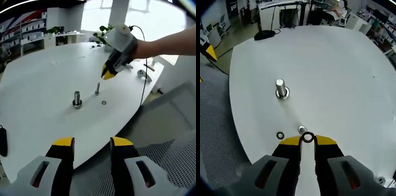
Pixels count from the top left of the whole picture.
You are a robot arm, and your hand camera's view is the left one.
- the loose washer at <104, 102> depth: 35.3 cm
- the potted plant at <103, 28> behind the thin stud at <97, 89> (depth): 39.0 cm
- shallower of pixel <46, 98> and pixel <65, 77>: pixel <46, 98>
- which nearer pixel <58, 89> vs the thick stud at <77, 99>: the thick stud at <77, 99>
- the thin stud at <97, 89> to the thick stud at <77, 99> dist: 11.4 cm
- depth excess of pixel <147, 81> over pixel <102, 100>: 21.9 cm
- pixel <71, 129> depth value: 25.0 cm
